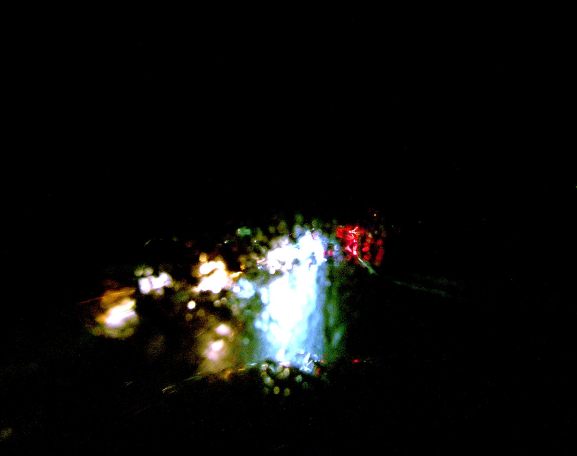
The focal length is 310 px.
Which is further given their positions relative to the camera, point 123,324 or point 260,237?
point 260,237

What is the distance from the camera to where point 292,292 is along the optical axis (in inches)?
350

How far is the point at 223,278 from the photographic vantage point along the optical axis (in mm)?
7125

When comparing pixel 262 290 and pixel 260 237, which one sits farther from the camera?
pixel 260 237

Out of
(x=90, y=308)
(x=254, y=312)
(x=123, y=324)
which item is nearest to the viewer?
(x=90, y=308)

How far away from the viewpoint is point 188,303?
6711 millimetres

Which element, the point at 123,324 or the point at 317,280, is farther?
the point at 317,280

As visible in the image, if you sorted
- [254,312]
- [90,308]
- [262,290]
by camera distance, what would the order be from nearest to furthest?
[90,308]
[254,312]
[262,290]

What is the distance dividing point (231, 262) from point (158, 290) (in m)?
2.02

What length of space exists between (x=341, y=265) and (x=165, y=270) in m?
7.52

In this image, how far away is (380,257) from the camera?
1700 inches

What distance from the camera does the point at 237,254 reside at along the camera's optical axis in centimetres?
917

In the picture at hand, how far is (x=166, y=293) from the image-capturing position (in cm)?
677

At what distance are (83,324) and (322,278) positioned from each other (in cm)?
992

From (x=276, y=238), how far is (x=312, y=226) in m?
2.50

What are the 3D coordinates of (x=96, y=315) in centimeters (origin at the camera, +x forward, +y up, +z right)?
(365, -94, -205)

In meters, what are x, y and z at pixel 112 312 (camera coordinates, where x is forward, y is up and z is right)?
(3.87, -0.97, -2.00)

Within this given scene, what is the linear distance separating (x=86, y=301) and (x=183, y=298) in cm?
322

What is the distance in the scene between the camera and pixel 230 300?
7389mm

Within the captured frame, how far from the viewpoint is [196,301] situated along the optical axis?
673 cm

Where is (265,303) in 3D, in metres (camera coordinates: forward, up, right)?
(7.72, -1.82, -0.57)

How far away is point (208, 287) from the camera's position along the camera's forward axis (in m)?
6.98

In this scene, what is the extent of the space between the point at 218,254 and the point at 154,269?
2.86 metres
